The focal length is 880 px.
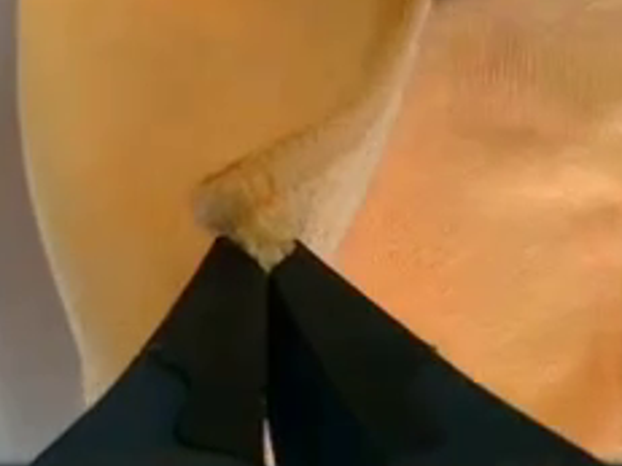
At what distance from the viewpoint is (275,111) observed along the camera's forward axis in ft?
0.73

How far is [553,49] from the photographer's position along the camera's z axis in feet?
0.89

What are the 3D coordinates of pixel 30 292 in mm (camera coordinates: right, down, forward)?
(-74, 16, 224)

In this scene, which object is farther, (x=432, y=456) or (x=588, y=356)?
(x=588, y=356)

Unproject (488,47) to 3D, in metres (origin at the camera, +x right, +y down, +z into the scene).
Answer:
(0.052, -0.055, 0.262)

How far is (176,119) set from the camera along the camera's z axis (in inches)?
8.50

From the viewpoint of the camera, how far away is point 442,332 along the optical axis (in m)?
0.27

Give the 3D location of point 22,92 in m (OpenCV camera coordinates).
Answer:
(-0.073, -0.035, 0.211)

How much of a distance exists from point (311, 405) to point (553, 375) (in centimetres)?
21.5

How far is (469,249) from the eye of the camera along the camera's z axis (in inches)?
10.44

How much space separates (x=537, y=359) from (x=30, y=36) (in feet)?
0.58

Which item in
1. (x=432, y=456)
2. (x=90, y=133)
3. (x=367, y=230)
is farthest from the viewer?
(x=367, y=230)

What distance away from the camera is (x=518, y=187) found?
10.55 inches

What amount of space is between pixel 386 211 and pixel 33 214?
0.324 ft

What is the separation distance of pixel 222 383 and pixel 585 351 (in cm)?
23.4

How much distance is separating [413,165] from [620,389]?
0.328 ft

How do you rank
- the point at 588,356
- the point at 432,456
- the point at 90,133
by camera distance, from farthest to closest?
the point at 588,356 > the point at 90,133 > the point at 432,456

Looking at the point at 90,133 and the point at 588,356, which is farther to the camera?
the point at 588,356

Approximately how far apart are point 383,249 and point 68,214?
92 mm

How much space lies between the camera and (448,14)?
0.837 ft

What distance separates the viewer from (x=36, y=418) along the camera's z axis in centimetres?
22.9

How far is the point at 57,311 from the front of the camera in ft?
0.74

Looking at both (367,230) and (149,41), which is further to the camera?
(367,230)
